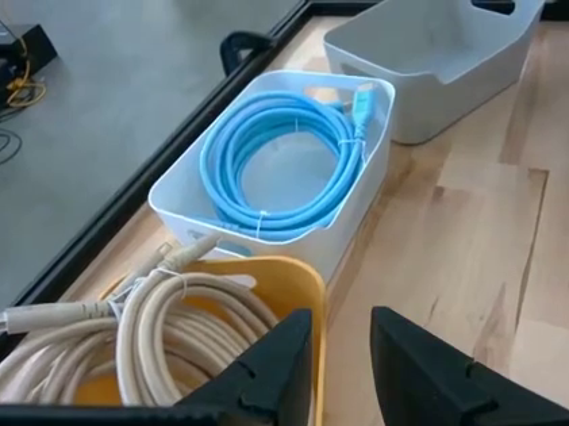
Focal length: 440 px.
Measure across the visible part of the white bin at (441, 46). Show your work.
Real size: about 19.7 cm
Opposite edges: (333, 71), (521, 71)
Size in pixels = 521 - 333 = 188 px
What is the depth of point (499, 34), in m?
0.47
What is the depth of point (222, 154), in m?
0.37
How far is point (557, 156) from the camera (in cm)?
38.9
